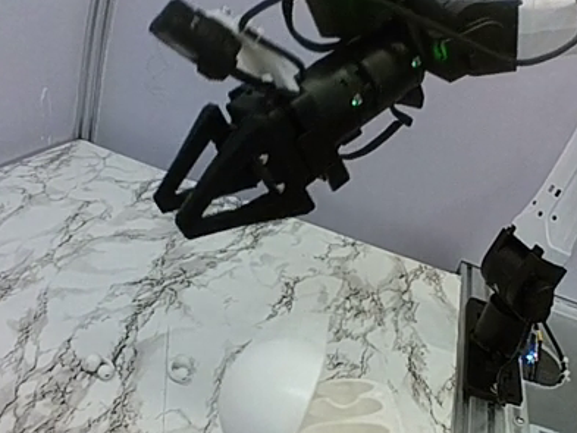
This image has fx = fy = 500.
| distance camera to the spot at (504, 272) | 49 cm |
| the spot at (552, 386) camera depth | 51 cm |
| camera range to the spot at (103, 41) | 84 cm |
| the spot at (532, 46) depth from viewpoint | 33 cm |
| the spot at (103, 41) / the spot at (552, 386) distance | 90 cm |
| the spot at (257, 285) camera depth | 58 cm |
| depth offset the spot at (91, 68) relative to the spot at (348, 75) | 54 cm |
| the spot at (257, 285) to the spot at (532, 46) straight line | 39 cm |
